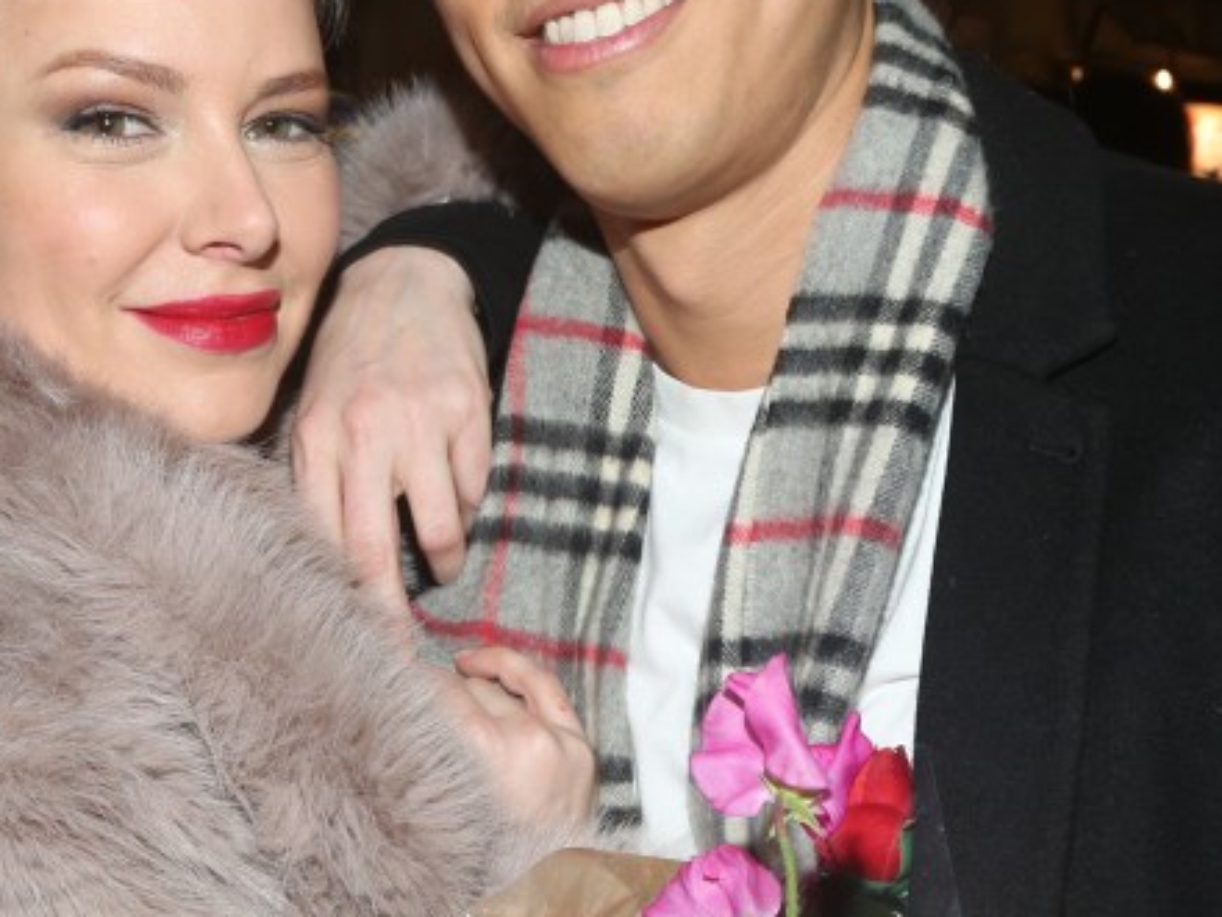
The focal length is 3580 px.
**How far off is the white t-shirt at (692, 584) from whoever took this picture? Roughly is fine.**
1.5 metres

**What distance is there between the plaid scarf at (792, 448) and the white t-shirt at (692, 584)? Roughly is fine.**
0.1 metres

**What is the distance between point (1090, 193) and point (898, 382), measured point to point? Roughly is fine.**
0.1 metres

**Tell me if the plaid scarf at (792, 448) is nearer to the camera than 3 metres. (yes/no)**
yes

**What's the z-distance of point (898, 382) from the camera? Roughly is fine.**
1.4 metres

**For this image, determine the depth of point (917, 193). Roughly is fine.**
1.4 metres

